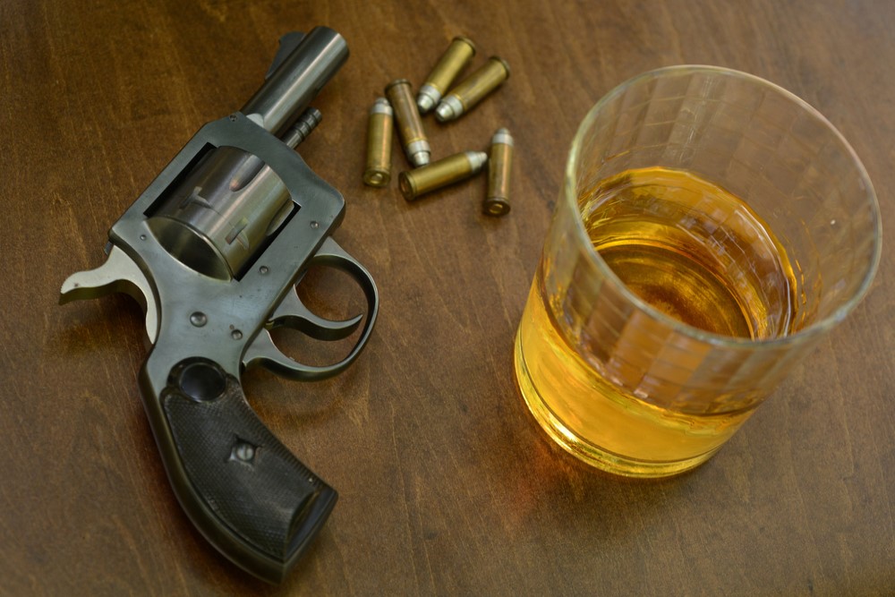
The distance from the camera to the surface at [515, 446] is 46.9cm.
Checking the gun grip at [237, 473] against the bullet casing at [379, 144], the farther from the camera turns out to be the bullet casing.
